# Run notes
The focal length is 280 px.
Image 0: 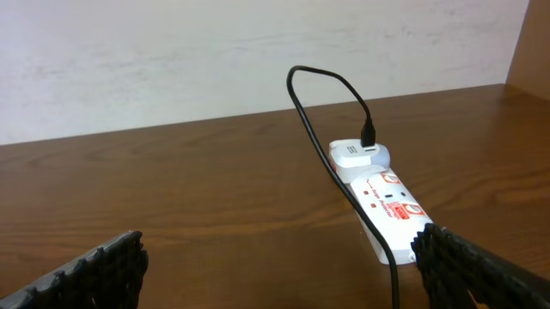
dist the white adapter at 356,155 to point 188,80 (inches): 15.4
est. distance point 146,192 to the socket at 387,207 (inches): 13.1
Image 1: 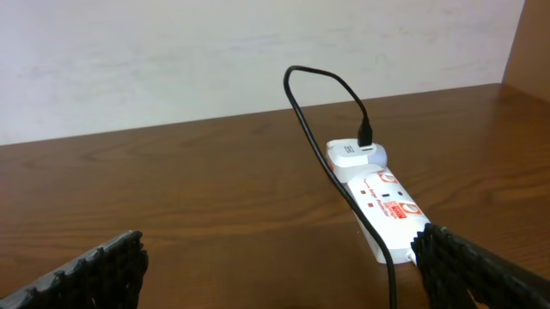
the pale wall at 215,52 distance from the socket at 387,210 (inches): 17.2
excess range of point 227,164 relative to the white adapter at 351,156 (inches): 3.8
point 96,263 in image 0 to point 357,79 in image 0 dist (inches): 23.7
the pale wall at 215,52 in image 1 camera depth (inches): 21.7
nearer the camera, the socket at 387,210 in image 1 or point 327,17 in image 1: socket at 387,210 in image 1
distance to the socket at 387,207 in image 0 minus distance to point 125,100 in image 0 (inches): -11.6
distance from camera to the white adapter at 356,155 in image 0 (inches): 14.1
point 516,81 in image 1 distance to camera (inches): 22.8
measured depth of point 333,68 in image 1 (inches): 23.0
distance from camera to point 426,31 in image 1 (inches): 22.0
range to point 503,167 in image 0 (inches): 14.6
